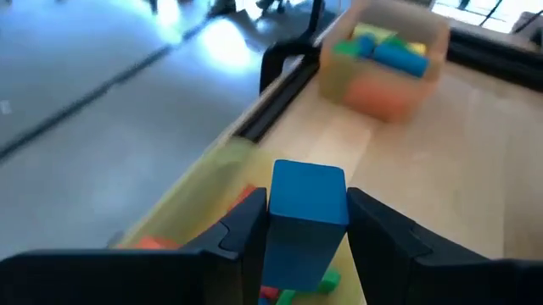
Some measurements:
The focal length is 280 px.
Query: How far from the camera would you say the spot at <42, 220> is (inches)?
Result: 40.1
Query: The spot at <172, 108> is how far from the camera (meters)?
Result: 1.440
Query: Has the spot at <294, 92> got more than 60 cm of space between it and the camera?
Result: no
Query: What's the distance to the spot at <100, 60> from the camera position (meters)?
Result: 1.631
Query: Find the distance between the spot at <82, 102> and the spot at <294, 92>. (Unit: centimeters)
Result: 149.6
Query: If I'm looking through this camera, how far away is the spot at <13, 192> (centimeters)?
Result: 107.2
